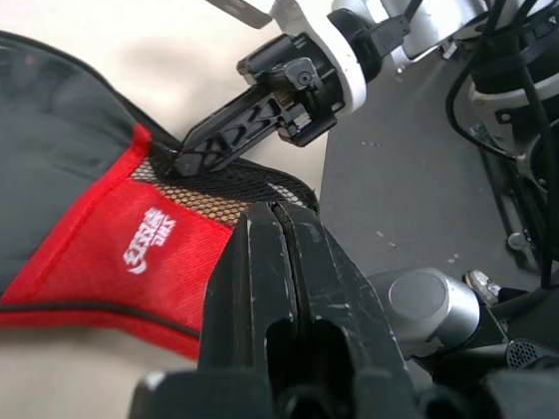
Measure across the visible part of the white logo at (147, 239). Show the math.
Actual size ≈ 3.5 cm
Edges: (129, 270), (163, 213)
Apparent size = √((163 - 129)² + (270 - 213)²) = 66 px
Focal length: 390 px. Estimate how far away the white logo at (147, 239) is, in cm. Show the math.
Distance from the camera = focal length × actual size / apparent size = 390 × 3.5 / 66 = 20.7 cm
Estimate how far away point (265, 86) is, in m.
0.215
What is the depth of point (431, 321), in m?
0.316
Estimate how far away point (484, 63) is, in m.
0.250
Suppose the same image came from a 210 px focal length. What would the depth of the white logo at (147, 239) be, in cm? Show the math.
Distance from the camera = focal length × actual size / apparent size = 210 × 3.5 / 66 = 11.1 cm
